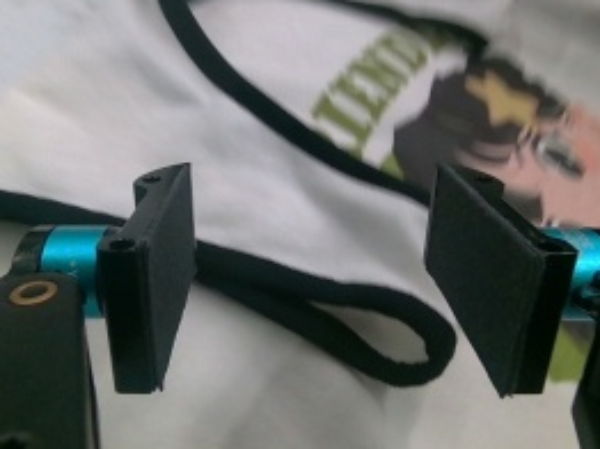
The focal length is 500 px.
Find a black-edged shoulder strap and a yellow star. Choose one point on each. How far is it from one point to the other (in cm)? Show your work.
Black-edged shoulder strap: at (275, 289), depth ≈ 13.9 cm
Yellow star: at (511, 106), depth ≈ 23.3 cm
Offset in the image plane ≈ 13.2 cm
Depth offset = 23.3 - 13.9 = 9.4 cm
Distance = sqrt(offset in the image plane^2 + depth offset^2) = sqrt(13.2^2 + 9.4^2) = 16.2 cm
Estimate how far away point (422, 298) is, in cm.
15.3
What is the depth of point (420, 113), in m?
0.210
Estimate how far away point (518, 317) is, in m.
0.076
